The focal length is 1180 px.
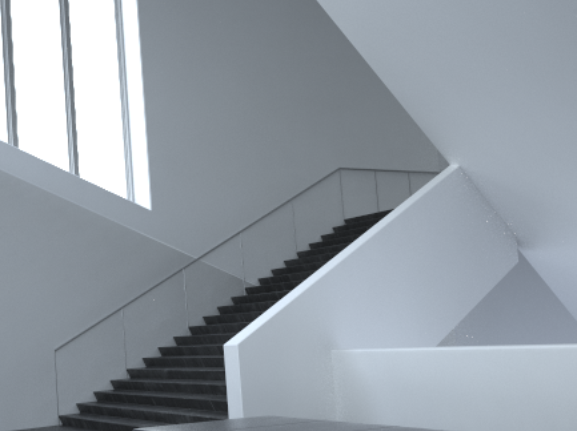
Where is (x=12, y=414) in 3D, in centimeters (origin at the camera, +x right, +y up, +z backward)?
(-454, -330, -1918)

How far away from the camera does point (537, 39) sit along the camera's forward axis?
13.7m

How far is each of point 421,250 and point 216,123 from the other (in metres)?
6.96

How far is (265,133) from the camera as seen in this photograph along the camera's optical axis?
2409 cm

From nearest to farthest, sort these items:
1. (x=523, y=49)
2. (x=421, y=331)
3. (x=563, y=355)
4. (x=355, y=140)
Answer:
(x=563, y=355)
(x=523, y=49)
(x=421, y=331)
(x=355, y=140)

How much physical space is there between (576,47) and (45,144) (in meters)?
10.7

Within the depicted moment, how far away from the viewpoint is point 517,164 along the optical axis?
56.5 ft

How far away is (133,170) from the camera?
22138 millimetres

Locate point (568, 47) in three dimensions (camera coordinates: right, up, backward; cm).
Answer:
(304, 185, -1345)

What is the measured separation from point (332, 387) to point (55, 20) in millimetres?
9731

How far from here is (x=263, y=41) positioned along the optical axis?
79.9 feet

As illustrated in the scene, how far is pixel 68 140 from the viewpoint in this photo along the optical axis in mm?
21302

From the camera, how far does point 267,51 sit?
24418mm

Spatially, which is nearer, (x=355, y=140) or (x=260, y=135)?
(x=260, y=135)

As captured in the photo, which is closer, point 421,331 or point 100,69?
point 421,331

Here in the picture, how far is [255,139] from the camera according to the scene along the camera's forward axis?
23863 millimetres

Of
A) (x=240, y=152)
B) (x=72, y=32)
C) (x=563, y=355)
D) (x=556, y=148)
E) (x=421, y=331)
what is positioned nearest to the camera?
(x=563, y=355)

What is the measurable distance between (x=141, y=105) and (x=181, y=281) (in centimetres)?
338

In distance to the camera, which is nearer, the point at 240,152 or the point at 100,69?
the point at 100,69

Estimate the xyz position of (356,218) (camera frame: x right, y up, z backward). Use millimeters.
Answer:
(1388, -66, -25023)

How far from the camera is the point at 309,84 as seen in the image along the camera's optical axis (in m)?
25.2

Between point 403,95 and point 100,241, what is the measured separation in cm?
636

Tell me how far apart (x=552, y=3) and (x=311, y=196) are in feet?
40.4
